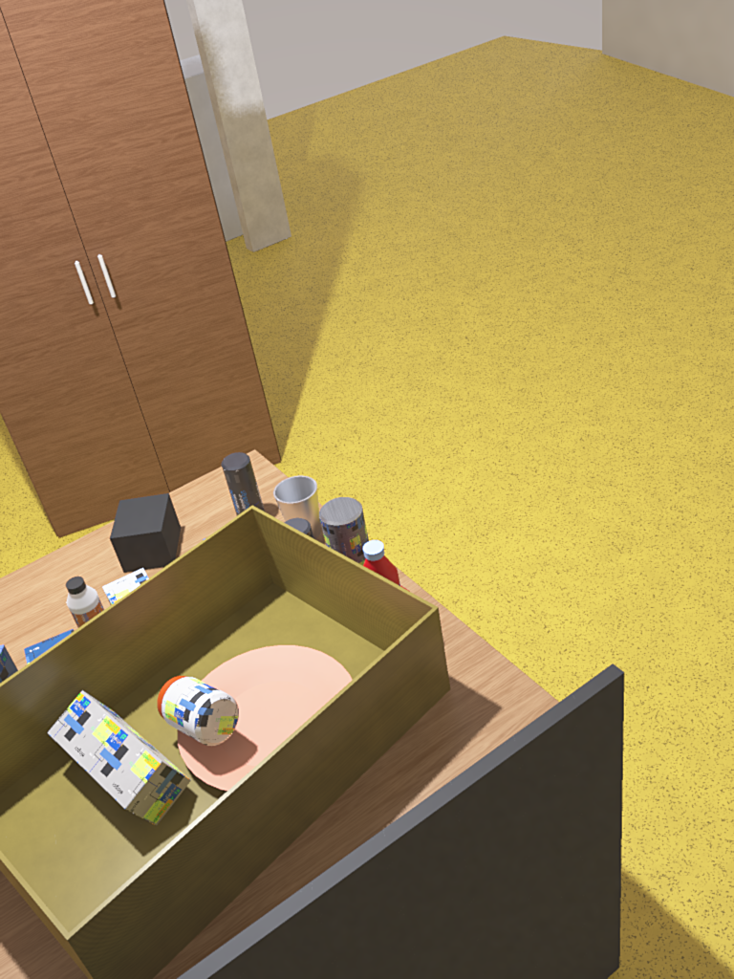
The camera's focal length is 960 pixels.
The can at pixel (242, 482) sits 5.7 ft from the camera.
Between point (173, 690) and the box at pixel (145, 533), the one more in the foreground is point (173, 690).
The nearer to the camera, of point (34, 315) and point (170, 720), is point (170, 720).
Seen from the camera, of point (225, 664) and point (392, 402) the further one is point (392, 402).
